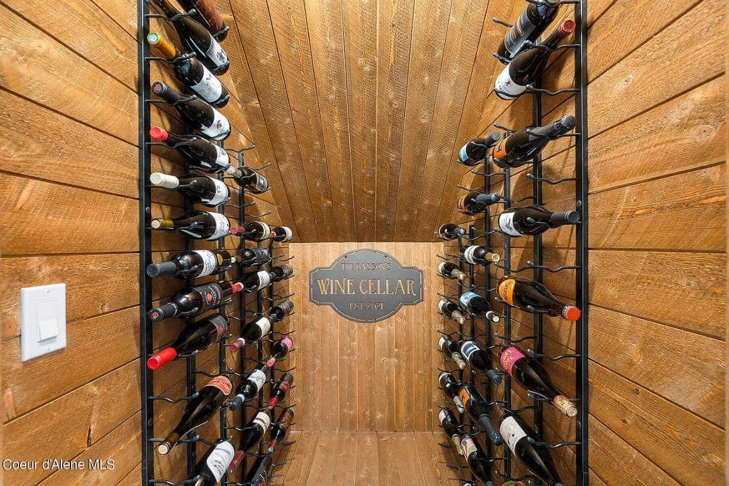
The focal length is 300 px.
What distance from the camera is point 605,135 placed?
0.80 metres

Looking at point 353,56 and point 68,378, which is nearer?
point 68,378

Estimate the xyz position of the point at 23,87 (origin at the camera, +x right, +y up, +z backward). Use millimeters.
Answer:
(-647, 294, -568)

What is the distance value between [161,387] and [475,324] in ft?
4.83

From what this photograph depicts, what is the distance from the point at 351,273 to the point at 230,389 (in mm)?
1274

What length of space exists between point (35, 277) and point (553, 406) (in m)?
1.44

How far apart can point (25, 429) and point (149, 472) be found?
0.44 metres

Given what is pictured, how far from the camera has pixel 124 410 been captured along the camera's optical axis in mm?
808

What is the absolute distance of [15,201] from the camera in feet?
1.82

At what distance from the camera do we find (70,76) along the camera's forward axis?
67 centimetres

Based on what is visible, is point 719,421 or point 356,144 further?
point 356,144

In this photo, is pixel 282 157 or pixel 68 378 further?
pixel 282 157

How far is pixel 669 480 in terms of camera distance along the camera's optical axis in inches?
25.2

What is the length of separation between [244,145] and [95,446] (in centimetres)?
133

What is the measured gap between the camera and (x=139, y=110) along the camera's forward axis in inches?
34.0

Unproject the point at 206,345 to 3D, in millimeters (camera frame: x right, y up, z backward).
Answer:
(-561, -363, -1062)

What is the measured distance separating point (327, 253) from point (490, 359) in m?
1.32

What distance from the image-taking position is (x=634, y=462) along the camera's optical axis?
72cm

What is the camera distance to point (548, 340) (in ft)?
3.37

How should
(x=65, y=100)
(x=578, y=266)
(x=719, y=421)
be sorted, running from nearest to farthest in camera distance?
(x=719, y=421) < (x=65, y=100) < (x=578, y=266)

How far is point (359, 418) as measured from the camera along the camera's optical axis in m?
2.20

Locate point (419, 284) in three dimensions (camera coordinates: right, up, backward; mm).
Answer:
(414, -313, -2256)

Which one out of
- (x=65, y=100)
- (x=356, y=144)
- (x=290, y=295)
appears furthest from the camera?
(x=290, y=295)
